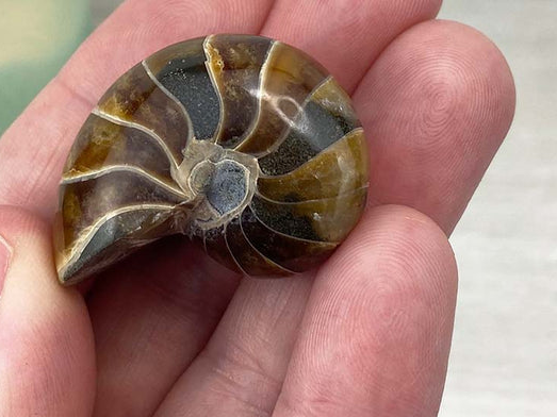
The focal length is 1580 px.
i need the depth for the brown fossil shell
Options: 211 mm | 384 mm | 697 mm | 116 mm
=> 211 mm
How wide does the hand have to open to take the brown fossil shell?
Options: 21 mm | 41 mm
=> 41 mm
